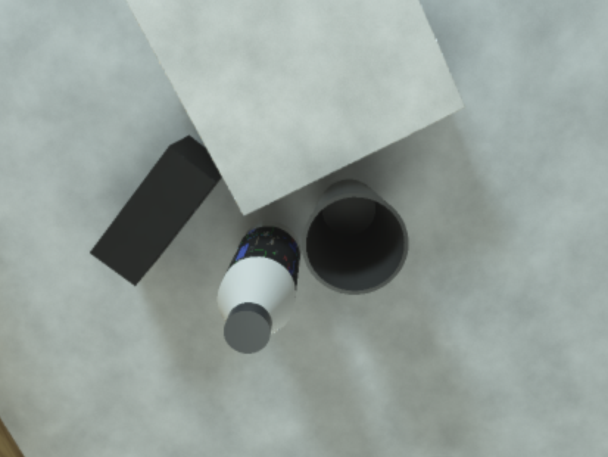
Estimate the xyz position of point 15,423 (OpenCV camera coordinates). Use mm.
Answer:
(-291, 197, 576)

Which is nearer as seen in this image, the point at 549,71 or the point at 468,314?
the point at 549,71

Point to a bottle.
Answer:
[259, 286]

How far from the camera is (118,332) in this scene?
543 millimetres

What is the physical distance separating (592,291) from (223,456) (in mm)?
392

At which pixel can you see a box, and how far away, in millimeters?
[287,46], 401 millimeters

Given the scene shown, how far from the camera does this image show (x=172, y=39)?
40.2 cm

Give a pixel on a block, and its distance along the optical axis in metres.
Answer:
(158,210), 0.438 metres

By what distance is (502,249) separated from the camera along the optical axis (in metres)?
0.507

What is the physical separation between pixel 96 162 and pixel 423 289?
317 millimetres

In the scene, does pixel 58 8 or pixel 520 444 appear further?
pixel 520 444

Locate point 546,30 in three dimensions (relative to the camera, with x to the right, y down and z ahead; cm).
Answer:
(19.9, -16.2, 45.3)

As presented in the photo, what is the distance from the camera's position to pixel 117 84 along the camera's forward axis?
18.78 inches

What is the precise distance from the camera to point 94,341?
1.793 feet

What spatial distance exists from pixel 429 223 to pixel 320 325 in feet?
0.458

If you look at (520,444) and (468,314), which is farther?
(520,444)

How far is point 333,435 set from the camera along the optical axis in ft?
1.861

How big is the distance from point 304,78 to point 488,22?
0.552ft

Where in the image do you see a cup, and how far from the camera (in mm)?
[354,239], 494 mm

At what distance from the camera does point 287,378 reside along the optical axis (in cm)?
55.1

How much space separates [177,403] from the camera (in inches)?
22.16
